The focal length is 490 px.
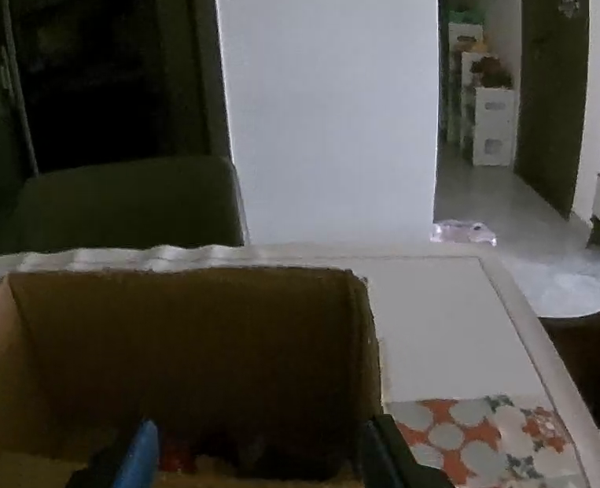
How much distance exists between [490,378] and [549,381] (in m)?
0.057

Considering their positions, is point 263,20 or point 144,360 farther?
point 263,20

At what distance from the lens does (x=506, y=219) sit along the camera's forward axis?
8.366 ft

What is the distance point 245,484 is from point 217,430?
194 mm

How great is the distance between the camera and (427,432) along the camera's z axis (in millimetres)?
343

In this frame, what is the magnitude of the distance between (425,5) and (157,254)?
1010 mm

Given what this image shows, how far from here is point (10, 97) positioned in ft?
4.523

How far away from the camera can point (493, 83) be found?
3272 millimetres

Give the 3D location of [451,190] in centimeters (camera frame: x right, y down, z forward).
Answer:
(96.6, -35.4, 298.1)

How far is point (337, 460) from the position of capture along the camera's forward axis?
310mm

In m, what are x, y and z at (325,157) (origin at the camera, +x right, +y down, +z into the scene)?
(0.076, -0.246, 1.372)

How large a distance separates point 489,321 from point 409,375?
124 millimetres

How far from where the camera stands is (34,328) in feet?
0.960

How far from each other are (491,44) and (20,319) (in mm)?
3931

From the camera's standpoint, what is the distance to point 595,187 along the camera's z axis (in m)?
2.082

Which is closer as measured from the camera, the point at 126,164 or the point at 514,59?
the point at 126,164

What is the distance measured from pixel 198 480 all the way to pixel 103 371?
7.54 inches

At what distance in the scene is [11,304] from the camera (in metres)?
0.279

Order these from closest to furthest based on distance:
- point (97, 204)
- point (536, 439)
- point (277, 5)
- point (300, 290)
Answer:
point (300, 290), point (536, 439), point (97, 204), point (277, 5)

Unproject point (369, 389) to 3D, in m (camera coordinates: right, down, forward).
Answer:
(0.030, 0.061, 0.197)

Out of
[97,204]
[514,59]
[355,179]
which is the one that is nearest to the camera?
[97,204]

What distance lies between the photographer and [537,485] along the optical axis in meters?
0.286

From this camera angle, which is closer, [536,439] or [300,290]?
[300,290]
